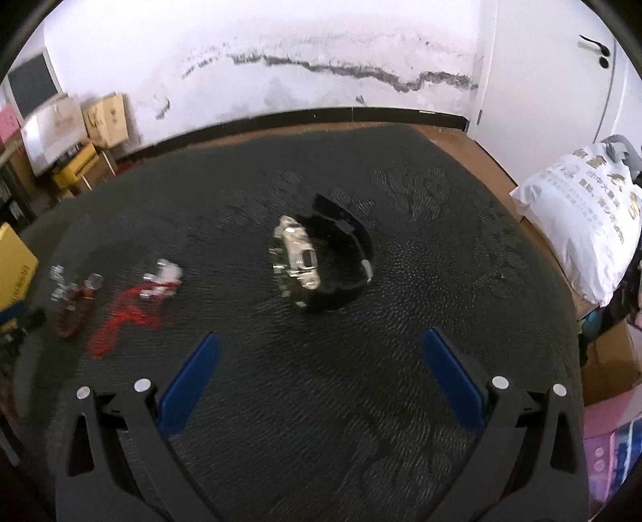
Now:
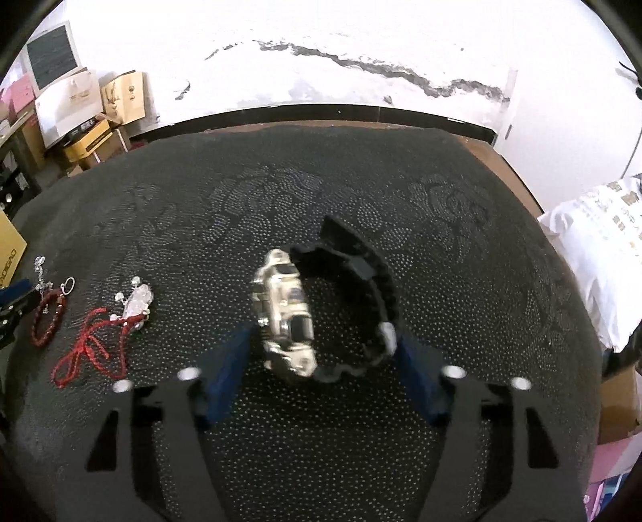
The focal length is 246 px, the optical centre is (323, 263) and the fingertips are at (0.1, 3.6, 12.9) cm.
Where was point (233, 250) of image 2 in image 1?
[240, 231]
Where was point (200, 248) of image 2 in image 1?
[213, 232]
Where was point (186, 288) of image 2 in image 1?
[208, 261]
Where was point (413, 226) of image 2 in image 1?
[375, 200]
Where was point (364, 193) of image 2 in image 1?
[335, 181]
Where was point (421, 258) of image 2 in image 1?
[381, 221]
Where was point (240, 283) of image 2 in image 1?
[250, 251]
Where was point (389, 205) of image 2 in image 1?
[355, 187]
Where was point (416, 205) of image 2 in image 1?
[376, 185]
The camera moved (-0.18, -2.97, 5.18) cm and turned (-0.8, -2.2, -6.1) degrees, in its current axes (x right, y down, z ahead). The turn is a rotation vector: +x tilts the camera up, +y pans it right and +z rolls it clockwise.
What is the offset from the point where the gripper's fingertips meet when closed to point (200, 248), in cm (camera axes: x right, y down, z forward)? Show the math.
In image 1: (213, 232)
Lens distortion: too large to triangulate
Estimated depth ≈ 15.3 cm
Right of the camera ≈ -8.4 cm
Down from the camera ≈ -1.0 cm
From the fingertips = (right, down, depth) − fingertips = (-8.4, -1.0, 15.3) − (0.1, 3.6, 12.9) = (-8.5, -4.6, 2.4) cm
Would closing now pinch that exact spot? no
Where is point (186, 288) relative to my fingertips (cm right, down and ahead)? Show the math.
In image 1: (208, 261)
Lens distortion: too large to triangulate
Estimated depth ≈ 13.6 cm
Right of the camera ≈ -8.5 cm
Down from the camera ≈ 1.5 cm
From the fingertips = (right, down, depth) − fingertips = (-8.5, 1.5, 13.6) − (0.1, 3.6, 12.9) = (-8.6, -2.1, 0.7) cm
Would closing now pinch that exact spot? no
